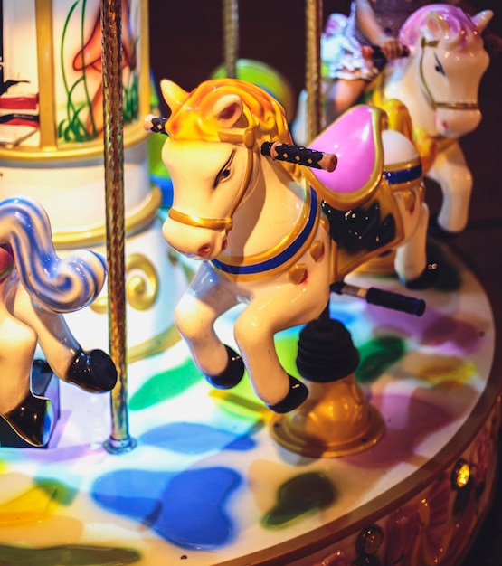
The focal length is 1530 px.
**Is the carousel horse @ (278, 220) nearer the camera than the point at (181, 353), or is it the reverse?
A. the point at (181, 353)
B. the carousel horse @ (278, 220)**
B

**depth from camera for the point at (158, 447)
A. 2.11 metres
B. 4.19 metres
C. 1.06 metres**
B

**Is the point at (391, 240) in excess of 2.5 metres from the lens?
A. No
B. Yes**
B

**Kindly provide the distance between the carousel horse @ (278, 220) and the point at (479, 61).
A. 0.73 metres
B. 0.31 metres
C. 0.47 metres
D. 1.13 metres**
D

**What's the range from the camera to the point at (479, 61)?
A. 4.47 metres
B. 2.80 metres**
A

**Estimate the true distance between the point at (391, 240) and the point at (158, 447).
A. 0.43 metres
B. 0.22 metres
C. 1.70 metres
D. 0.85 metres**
D

